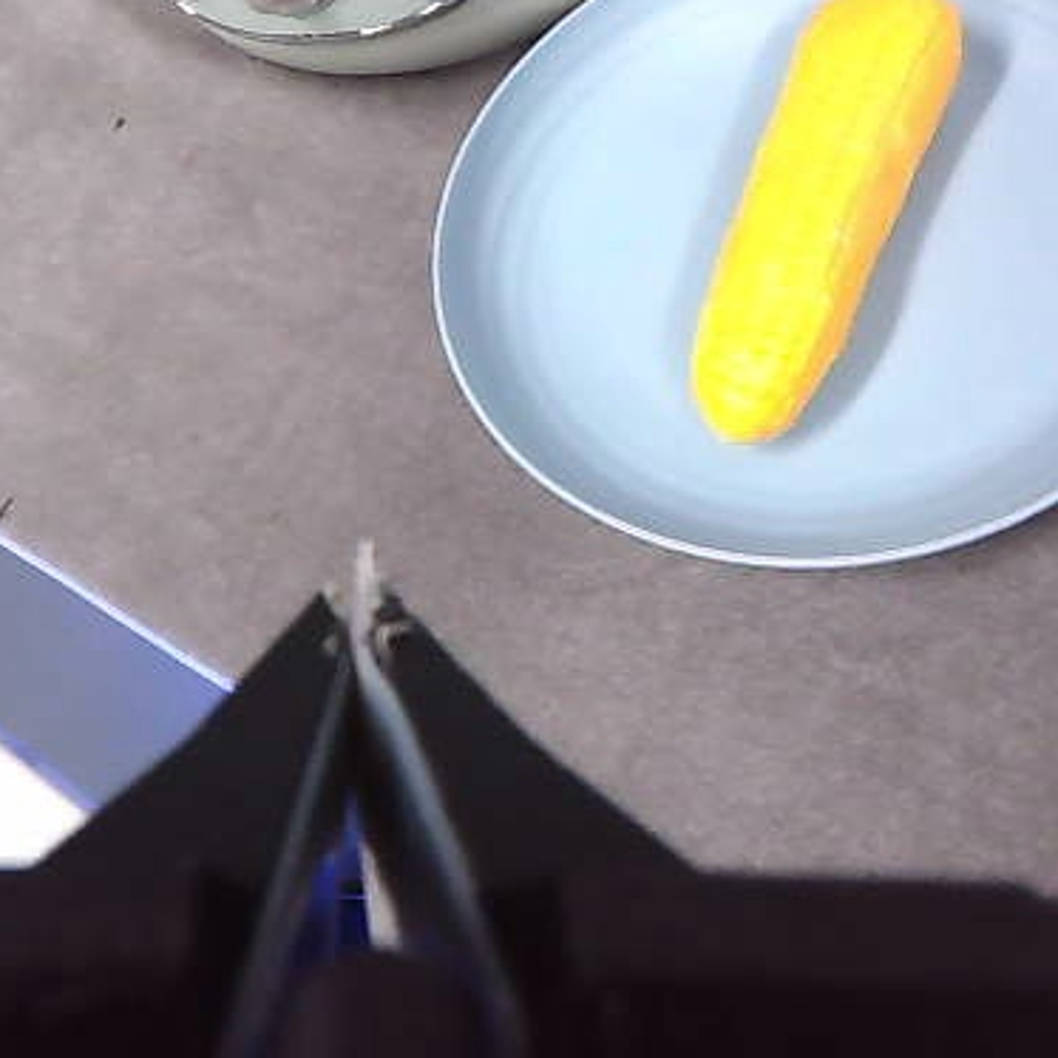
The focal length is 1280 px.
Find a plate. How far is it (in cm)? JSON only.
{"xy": [1050, 299], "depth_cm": 31.5}
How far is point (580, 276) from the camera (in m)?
0.37
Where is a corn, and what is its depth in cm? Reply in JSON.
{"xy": [875, 72], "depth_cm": 32.3}
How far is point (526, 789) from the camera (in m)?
0.09
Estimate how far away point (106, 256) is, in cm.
45.7
